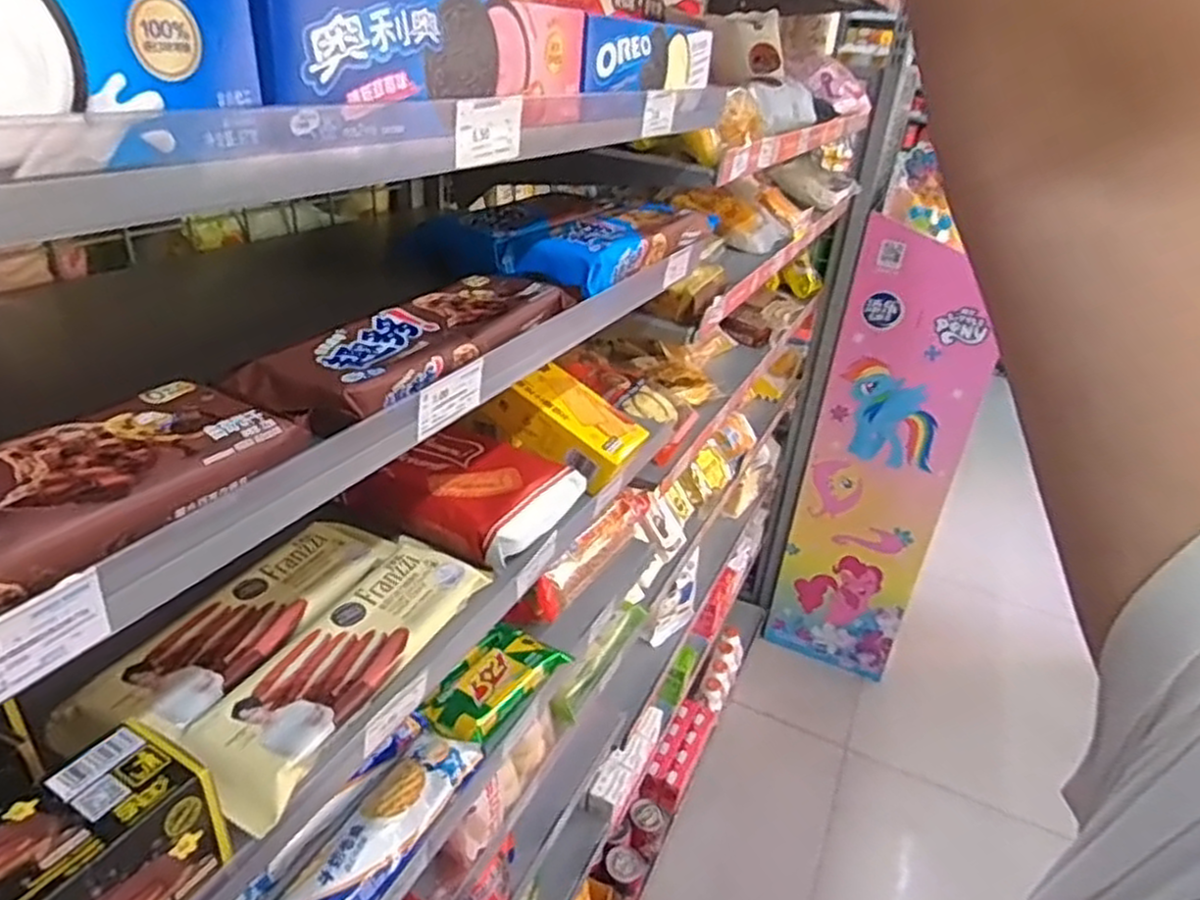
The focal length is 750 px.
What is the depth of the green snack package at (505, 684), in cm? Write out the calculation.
Edge pixels: (438, 734), (538, 640)
Real span: about 11.6 cm
Span in the image = sqrt((538 - 438)^2 + (734 - 640)^2) = 137 px
Depth = focal length * real span / span in the image = 750 * 11.6 / 137 = 63.5 cm
